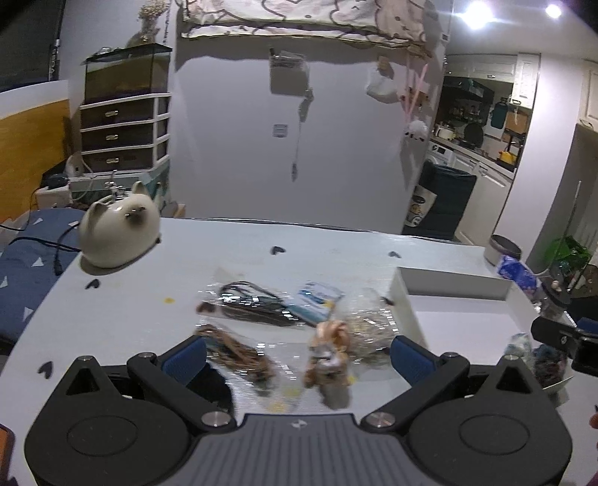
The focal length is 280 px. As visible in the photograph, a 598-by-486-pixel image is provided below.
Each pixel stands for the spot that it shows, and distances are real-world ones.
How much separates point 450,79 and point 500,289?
304.6 cm

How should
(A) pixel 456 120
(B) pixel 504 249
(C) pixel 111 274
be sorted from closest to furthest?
(C) pixel 111 274 < (B) pixel 504 249 < (A) pixel 456 120

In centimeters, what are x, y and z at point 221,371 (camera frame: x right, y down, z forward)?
(-9.4, 12.1, 31.9)

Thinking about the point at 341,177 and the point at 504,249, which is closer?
the point at 504,249

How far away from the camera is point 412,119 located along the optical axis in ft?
3.350

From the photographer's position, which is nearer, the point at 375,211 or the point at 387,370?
the point at 387,370

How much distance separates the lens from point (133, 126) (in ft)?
2.521

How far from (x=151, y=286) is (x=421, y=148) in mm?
1235

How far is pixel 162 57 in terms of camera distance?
727mm

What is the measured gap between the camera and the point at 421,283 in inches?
19.06

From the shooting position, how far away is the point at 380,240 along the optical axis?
2.123 ft

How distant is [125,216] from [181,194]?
840 millimetres

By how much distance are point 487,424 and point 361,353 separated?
31.6 centimetres

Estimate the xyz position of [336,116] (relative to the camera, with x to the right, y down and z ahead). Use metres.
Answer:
(0.160, -0.657, 1.031)

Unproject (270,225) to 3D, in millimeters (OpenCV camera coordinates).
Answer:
(-64, -109, 631)

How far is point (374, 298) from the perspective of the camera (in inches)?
18.63

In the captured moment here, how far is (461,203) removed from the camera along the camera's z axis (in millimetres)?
1369

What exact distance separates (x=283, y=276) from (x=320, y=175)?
83.5 centimetres

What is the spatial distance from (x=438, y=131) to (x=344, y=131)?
7.393 feet

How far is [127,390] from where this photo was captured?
0.081m

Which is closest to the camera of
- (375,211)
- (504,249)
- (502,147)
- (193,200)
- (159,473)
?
(159,473)

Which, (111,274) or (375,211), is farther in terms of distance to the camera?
(375,211)

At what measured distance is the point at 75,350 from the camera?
28.6 cm
